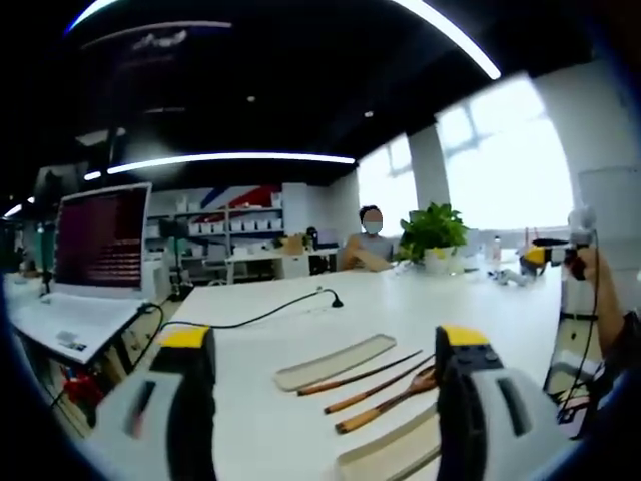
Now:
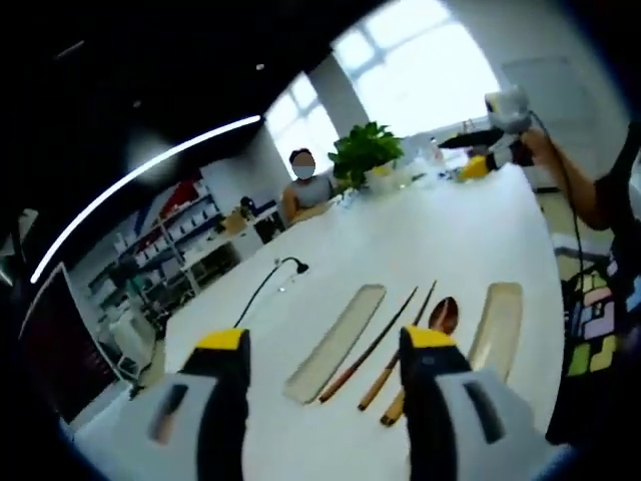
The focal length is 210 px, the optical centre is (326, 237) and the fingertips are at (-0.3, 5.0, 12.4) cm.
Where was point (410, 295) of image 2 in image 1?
[412, 353]
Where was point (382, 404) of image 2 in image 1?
[345, 415]
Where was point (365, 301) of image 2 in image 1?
[374, 344]
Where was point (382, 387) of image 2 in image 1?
[352, 404]
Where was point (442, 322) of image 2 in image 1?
[425, 378]
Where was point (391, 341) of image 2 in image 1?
[378, 377]
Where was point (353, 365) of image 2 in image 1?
[340, 381]
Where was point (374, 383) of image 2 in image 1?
[348, 399]
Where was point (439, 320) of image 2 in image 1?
[424, 375]
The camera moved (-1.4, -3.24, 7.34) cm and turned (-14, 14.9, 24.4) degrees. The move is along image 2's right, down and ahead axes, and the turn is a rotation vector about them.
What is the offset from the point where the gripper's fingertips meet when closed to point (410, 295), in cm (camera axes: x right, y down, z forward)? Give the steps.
In image 1: (412, 353)
Lens distortion: too large to triangulate
Estimated depth ≈ 31.2 cm
Right of the camera ≈ 13.6 cm
Down from the camera ≈ 9.3 cm
Offset = (right, down, depth) − fingertips = (13.6, 9.3, 31.2) − (-0.3, 5.0, 12.4) = (13.9, 4.3, 18.8) cm
Would closing now pinch that exact spot? no
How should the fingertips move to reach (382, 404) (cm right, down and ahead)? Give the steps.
In image 1: (345, 415)
Lens distortion: too large to triangulate
Estimated depth ≈ 16.9 cm
Right of the camera ≈ 6.1 cm
Down from the camera ≈ 18.2 cm
Offset = (right, down, depth) − fingertips = (6.1, 18.2, 16.9) − (-0.3, 5.0, 12.4) = (6.4, 13.2, 4.5) cm
Would closing now pinch that exact spot? no
